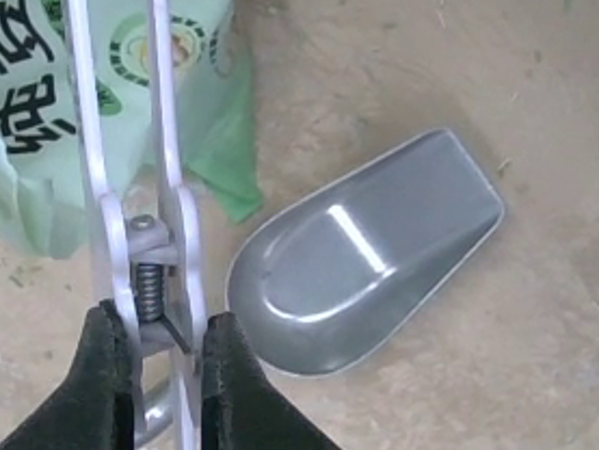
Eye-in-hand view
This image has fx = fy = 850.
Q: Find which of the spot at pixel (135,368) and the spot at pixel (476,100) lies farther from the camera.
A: the spot at pixel (476,100)
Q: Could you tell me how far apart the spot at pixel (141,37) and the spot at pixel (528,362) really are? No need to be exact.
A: 0.27 meters
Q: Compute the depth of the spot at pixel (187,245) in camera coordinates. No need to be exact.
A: 0.14 meters
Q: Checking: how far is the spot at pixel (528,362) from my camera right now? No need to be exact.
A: 0.46 meters
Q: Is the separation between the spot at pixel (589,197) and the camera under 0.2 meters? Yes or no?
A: no
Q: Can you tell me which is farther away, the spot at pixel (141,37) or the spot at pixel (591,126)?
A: the spot at pixel (591,126)
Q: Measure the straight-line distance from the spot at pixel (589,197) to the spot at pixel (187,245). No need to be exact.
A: 0.35 meters
